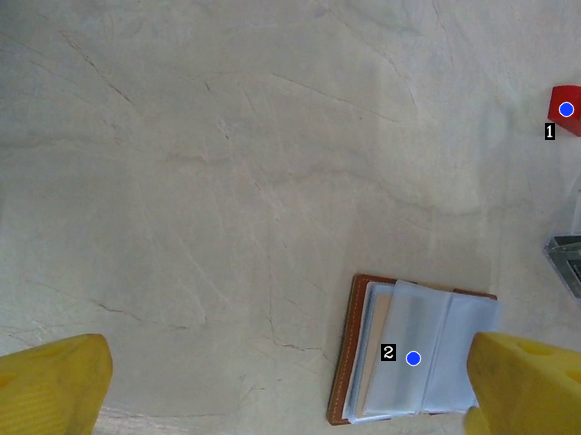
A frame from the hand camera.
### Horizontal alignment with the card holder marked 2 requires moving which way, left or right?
Right

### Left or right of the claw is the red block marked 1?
Right

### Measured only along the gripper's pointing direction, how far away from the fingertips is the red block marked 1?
About 27.7 cm

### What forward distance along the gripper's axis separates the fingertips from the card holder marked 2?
About 12.3 cm

